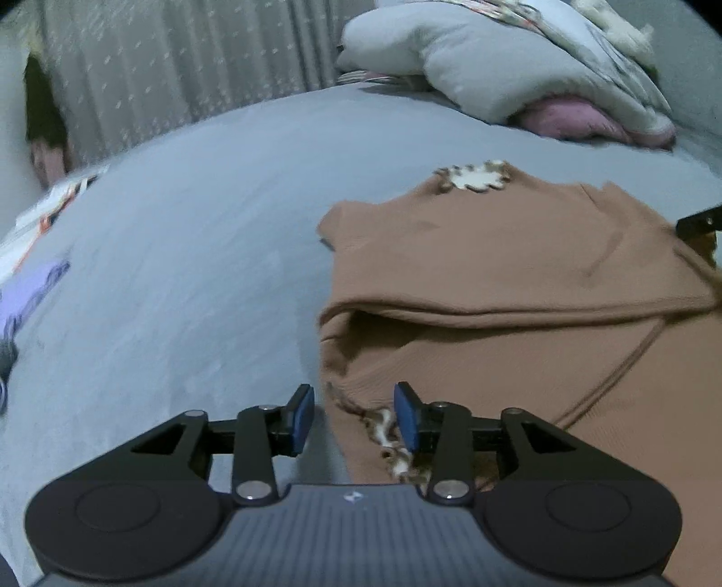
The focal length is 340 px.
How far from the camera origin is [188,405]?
0.569 feet

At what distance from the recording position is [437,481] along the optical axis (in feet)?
0.207

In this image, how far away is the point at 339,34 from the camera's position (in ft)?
5.720

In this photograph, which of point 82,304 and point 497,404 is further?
point 82,304

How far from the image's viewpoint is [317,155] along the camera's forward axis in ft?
1.518

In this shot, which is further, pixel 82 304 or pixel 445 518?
pixel 82 304

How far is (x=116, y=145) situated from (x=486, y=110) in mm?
2368

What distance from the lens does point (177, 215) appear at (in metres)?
0.378

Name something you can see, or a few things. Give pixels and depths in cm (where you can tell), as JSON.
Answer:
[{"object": "pink pillow", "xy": [573, 118], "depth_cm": 43.6}, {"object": "grey bed sheet", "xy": [190, 253], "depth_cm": 30.0}, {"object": "brown ribbed garment", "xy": [497, 280], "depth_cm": 19.6}, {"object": "grey quilt", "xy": [497, 59], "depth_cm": 46.6}, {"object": "cream lace collar", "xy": [479, 176]}, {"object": "grey curtain", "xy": [181, 68], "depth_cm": 155.1}]

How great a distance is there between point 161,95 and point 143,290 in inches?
88.20

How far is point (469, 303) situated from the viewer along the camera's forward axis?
0.176 meters

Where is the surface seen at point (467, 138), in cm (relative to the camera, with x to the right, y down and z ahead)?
(17.8, -27.5, 46.5)

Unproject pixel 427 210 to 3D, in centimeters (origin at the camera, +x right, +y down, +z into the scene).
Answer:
(6.3, -8.9, 28.2)

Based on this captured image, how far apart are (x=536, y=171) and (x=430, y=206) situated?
19.8cm

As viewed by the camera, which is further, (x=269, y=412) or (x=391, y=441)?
(x=391, y=441)

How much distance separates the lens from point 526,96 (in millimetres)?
465

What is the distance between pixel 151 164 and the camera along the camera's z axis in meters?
0.680

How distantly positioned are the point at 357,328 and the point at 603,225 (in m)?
0.254
